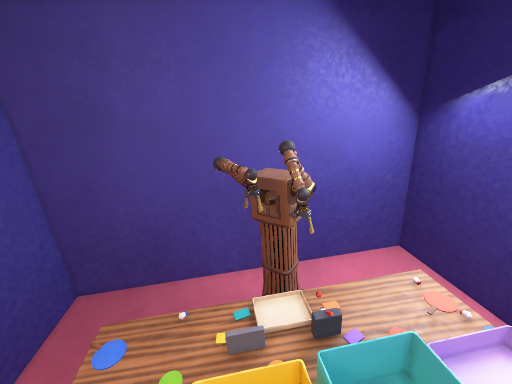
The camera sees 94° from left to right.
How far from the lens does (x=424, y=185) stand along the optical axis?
8.661ft

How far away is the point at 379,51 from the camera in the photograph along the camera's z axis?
7.612 feet

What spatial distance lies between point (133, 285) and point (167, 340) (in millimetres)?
1766

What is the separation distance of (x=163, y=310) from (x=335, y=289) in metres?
1.755

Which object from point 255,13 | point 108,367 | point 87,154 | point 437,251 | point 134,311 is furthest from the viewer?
point 437,251

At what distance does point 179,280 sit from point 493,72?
3.494m

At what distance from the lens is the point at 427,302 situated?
1.332 metres

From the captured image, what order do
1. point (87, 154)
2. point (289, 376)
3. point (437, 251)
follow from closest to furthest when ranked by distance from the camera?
1. point (289, 376)
2. point (87, 154)
3. point (437, 251)

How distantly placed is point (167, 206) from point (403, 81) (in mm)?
2745

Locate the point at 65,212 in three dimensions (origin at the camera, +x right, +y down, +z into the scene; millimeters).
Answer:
(-1847, 199, 2317)

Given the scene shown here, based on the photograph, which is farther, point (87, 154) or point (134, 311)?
point (134, 311)

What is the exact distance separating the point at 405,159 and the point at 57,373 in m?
3.808

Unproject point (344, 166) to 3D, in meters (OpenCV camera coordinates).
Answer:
(0.981, -0.283, 2.650)

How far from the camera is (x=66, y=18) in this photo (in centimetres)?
185.6

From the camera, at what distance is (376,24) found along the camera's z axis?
2238 mm

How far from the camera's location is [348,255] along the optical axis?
3.013 meters

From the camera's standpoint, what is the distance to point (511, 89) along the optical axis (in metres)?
1.776

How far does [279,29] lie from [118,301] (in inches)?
122.10

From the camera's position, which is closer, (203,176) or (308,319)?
(308,319)

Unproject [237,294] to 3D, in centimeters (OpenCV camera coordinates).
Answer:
(-19.4, 107.2, 250.1)

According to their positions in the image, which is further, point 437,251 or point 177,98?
point 437,251

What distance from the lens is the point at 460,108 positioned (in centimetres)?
215.9

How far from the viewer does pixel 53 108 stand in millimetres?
2030
